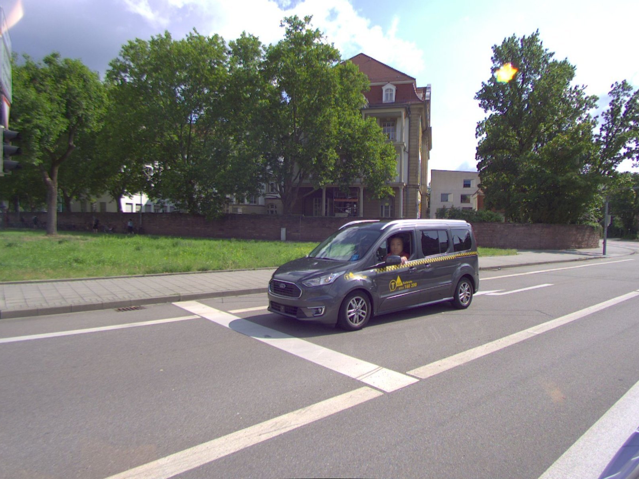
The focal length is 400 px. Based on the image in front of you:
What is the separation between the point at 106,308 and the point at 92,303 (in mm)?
247

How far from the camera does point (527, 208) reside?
42626mm

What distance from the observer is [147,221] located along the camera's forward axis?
42.9 metres

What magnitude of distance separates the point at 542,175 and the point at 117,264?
3743cm

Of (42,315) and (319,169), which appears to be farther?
(319,169)

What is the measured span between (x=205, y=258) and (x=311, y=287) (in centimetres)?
916

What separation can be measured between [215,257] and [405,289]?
9316 mm

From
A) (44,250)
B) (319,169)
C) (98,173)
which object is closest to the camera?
(44,250)

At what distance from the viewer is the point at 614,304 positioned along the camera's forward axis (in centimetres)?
852

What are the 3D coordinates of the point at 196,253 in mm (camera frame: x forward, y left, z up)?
(15290, 4697, -501)

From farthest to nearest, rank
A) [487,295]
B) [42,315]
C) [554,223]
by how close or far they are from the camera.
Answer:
[554,223] → [487,295] → [42,315]

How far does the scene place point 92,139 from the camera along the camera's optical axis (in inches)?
1599

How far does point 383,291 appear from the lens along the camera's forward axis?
658 cm

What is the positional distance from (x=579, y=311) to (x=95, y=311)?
30.3 feet

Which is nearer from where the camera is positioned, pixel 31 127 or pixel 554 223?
pixel 31 127

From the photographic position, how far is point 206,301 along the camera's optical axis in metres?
8.57

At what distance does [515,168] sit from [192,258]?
129ft

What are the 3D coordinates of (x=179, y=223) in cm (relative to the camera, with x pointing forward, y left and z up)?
(4107, 1436, 158)

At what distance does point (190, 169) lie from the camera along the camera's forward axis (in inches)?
1620

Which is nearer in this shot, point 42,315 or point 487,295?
point 42,315

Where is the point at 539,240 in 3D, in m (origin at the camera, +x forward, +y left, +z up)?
(35.26, -19.87, -0.06)

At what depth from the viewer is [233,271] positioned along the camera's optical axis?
41.2ft

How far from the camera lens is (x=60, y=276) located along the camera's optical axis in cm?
1004
